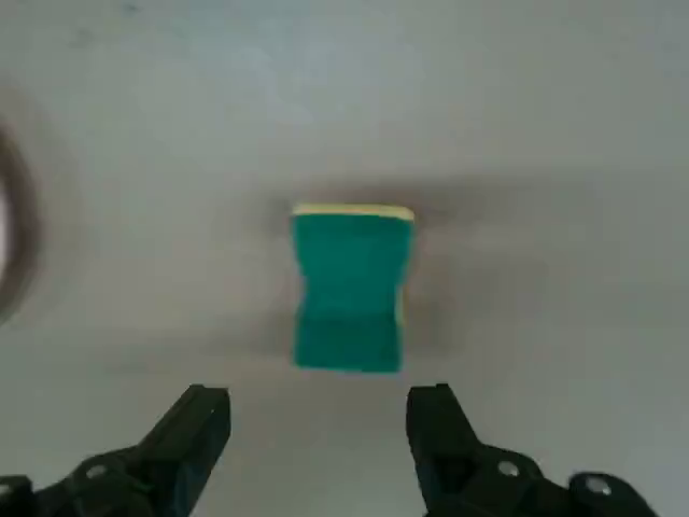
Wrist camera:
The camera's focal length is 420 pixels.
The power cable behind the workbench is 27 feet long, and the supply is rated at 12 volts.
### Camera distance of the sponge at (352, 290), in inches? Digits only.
9.9

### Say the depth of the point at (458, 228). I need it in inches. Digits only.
10.3

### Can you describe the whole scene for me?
The camera looks at a plain, pale grey surface with a single item near the middle and soft shadows around it. Two dark gripper fingers reach in from the bottom corners, and part of a rounded, brownish-rimmed object is cut off at the left edge.

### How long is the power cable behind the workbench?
27 feet

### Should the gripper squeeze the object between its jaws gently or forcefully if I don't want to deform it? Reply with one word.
Gently

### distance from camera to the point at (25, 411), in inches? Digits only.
12.4

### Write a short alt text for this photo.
A robot gripper with two open black fingers faces a green and yellow sponge on a pale surface.

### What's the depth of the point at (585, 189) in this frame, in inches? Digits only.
9.9

